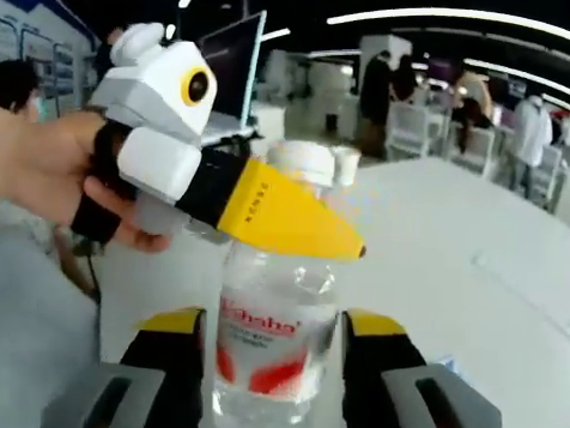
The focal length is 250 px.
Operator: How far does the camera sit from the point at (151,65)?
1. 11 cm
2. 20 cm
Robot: 1.
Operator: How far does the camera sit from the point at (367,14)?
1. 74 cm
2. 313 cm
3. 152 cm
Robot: 2.
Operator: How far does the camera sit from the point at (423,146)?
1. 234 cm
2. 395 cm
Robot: 1.
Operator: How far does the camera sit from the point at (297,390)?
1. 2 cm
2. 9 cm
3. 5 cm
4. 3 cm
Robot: 2.
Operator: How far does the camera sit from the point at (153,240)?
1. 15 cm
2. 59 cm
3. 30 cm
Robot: 1.
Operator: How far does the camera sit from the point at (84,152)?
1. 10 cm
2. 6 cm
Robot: 1.
